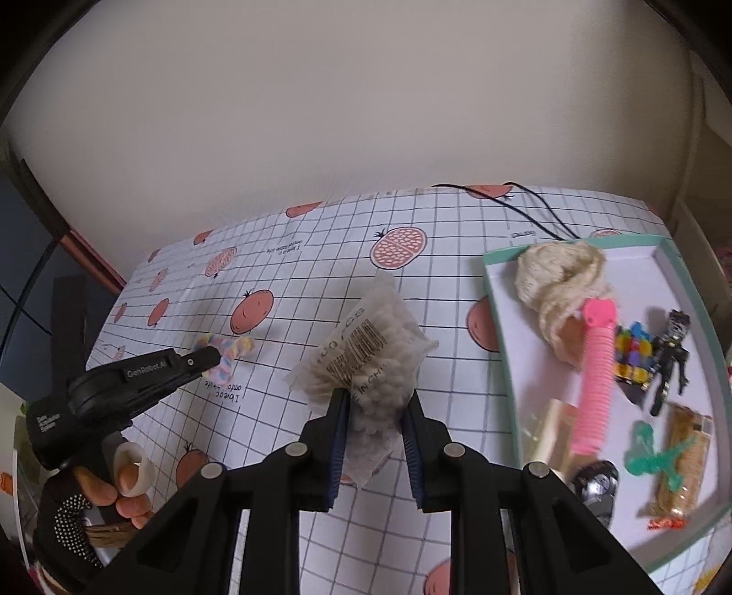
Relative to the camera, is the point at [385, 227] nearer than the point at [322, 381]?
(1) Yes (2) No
2
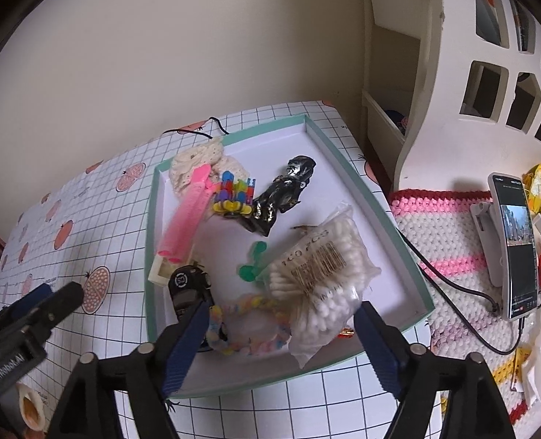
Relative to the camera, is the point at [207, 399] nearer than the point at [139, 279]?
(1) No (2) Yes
2
